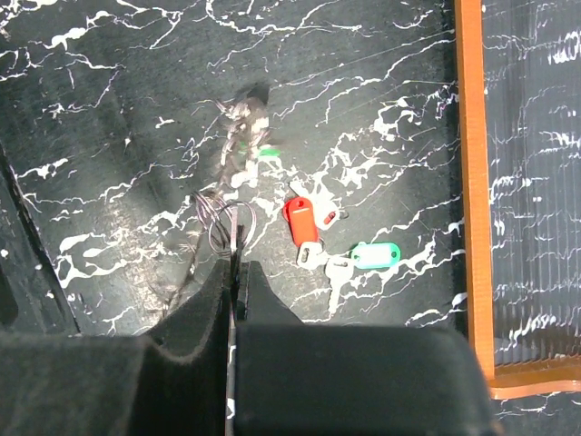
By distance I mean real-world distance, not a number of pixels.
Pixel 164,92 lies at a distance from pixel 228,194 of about 10.3 centimeters.
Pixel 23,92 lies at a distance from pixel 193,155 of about 14.8 centimeters.
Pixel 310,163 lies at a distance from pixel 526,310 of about 26.1 centimeters.
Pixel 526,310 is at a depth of 40.4 centimeters.
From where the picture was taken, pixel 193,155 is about 33.6 centimeters away.
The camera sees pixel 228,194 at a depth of 34.3 centimeters.
